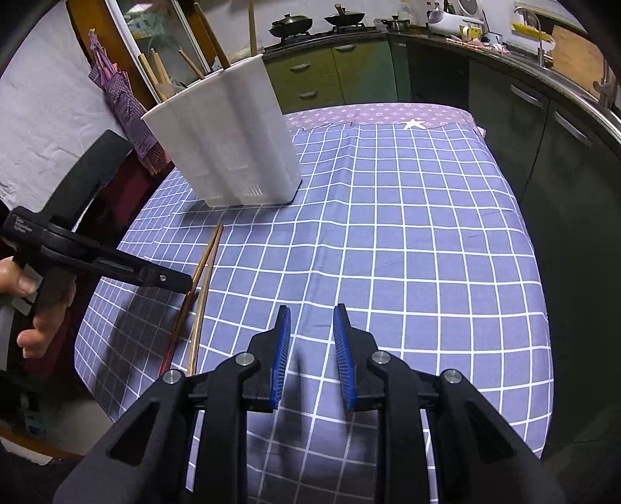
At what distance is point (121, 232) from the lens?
3.603 feet

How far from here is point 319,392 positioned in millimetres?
144

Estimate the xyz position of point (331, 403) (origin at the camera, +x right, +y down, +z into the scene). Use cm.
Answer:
(1.5, 9.8, 13.8)

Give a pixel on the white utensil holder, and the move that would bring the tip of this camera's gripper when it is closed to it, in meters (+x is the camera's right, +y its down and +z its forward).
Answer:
(229, 143), offset (-0.075, -0.142, 0.068)

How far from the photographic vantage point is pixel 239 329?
18.8cm

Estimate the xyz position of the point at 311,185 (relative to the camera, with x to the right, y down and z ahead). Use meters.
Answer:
(0.003, -0.081, 0.268)

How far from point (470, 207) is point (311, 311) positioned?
0.595 feet

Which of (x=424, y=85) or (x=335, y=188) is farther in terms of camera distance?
(x=424, y=85)

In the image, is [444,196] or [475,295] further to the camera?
[444,196]

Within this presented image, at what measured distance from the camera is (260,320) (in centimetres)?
18.8

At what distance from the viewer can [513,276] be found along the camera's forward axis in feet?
0.47

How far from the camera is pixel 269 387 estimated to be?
67 mm

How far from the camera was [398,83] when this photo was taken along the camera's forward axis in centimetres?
125.6

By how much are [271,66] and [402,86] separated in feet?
2.90

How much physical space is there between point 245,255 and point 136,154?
1435 mm

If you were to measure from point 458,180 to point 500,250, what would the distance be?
9.7 centimetres

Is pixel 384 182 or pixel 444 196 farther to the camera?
pixel 384 182

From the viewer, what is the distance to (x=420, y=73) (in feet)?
2.94
